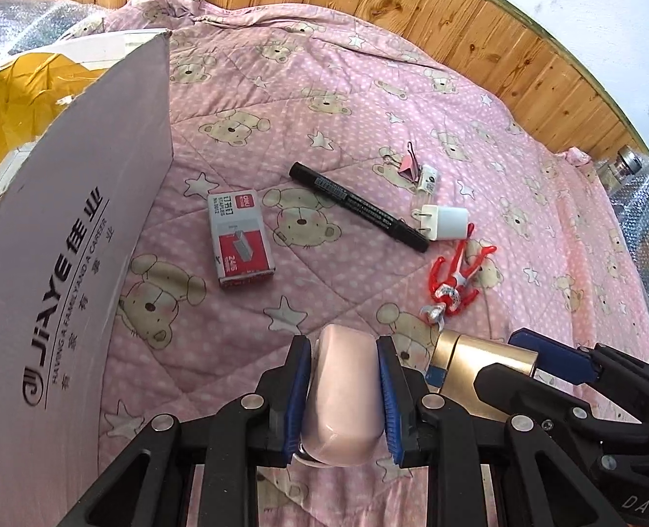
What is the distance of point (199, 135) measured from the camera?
24.8 centimetres

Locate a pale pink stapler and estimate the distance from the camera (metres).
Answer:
(341, 404), 0.086 metres

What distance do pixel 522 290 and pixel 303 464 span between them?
27.2 centimetres

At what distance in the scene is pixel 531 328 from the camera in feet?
0.818

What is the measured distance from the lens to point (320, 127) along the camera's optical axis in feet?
0.982

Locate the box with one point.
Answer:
[73, 239]

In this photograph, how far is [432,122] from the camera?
373 mm

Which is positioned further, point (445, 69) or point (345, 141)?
point (445, 69)

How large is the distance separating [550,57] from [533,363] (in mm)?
609

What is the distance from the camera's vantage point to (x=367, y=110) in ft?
1.129

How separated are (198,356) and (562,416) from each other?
188 millimetres

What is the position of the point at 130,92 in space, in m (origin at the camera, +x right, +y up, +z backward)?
(-0.105, 0.091, -0.116)

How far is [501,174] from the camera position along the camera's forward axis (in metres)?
0.374

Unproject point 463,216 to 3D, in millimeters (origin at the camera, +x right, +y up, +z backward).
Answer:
(129, 44, -256)

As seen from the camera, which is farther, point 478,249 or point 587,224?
point 587,224

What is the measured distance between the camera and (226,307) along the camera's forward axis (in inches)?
7.23

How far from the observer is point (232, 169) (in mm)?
240

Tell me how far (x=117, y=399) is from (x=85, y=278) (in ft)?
0.249
